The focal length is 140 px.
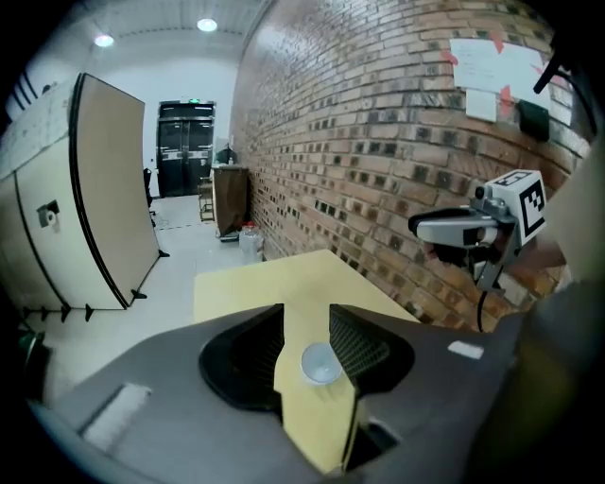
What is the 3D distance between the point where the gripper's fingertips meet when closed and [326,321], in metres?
0.321

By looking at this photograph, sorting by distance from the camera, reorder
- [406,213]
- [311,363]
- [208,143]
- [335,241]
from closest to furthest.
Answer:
[311,363]
[406,213]
[335,241]
[208,143]

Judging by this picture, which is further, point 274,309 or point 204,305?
point 204,305

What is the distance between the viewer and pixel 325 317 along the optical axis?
38.1 cm

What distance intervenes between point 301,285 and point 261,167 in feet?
4.650

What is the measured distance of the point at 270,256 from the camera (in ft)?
5.013

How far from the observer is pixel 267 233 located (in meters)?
1.525

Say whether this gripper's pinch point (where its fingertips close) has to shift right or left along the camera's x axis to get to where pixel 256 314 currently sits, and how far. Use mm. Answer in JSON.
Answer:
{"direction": "left", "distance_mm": 37}

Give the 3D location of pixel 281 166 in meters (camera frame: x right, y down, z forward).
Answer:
(-0.183, -0.566, 1.059)

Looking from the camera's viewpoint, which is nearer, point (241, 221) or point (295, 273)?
point (295, 273)

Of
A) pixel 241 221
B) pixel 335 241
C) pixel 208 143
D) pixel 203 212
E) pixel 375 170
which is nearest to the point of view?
pixel 375 170

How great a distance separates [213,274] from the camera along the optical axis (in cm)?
44.7

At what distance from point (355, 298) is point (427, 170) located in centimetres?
47.2

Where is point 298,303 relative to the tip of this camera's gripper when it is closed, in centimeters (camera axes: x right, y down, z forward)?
(-2.6, 14.9, 30.1)

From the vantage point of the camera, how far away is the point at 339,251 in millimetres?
680

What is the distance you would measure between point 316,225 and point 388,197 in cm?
43.2

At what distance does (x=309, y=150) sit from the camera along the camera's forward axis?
75.1cm

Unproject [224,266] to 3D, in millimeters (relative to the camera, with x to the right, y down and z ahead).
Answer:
(-929, 332, 1519)

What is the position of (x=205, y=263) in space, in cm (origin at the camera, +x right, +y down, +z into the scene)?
(-117.6, 30.6, 149.0)

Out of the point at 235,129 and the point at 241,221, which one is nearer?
the point at 241,221

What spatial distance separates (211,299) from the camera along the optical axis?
35.9 cm

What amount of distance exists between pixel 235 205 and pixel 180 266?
1.009 meters

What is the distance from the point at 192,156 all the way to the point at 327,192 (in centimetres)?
530.0

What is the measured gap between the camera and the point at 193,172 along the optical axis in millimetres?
3768

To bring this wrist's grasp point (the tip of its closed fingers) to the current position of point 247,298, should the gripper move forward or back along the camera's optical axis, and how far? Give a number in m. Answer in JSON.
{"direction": "forward", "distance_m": 0.284}

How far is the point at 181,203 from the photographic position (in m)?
3.252

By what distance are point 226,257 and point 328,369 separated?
179.0 cm
